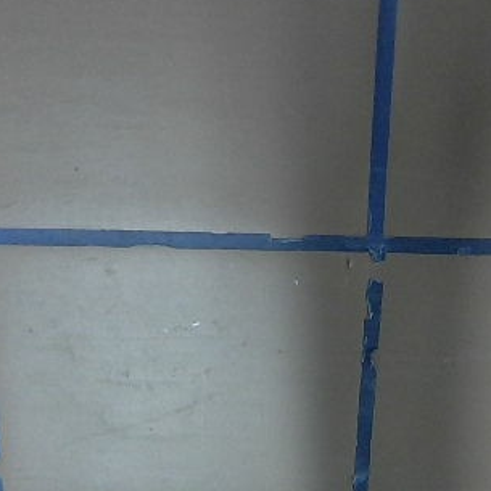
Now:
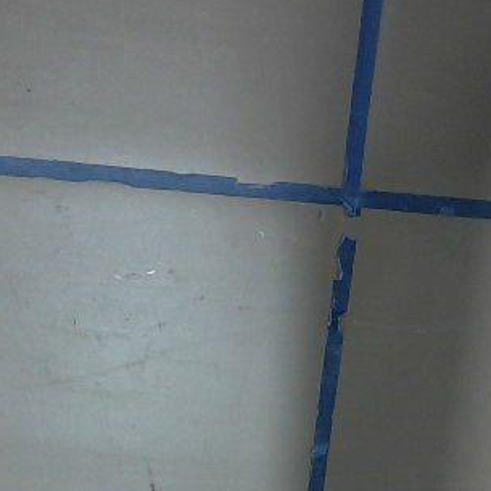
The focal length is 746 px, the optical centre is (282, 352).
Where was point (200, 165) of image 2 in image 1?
[236, 224]
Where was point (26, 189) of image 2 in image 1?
[78, 257]
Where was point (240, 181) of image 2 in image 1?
[273, 236]
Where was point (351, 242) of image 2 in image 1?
[379, 284]
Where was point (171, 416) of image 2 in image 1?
[219, 455]
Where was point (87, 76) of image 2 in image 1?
[130, 152]
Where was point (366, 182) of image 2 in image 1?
[388, 230]
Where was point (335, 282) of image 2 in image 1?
[366, 322]
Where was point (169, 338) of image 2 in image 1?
[215, 384]
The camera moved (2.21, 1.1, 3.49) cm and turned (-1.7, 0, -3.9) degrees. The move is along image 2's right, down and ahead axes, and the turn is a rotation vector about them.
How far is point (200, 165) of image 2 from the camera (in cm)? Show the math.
In image 1: (236, 224)
Lens distortion: small
Without the rotation = (236, 224) rotated by (1.7, 0, 3.9) degrees = (245, 198)
Parallax in x = 245 − 200 = 45 px
Pixels from centre = 245 − 282 = -37 px
Depth = (focal length × move right − pixels from centre × move ahead) / parallax = (746 × 2.21 − (-37) × 3.49) / 45 = (1648.66 − (-129.13)) / 45 = 1777.79 / 45 = 39.5 cm
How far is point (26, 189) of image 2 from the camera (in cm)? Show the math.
In image 1: (78, 257)
Lens distortion: small
Without the rotation = (78, 257) rotated by (1.7, 0, 3.9) degrees = (85, 221)
Parallax in x = 85 − 26 = 59 px
Pixels from centre = 85 − 282 = -197 px
Depth = (focal length × move right − pixels from centre × move ahead) / parallax = (746 × 2.21 − (-197) × 3.49) / 59 = (1648.66 − (-687.53)) / 59 = 2336.19 / 59 = 39.6 cm
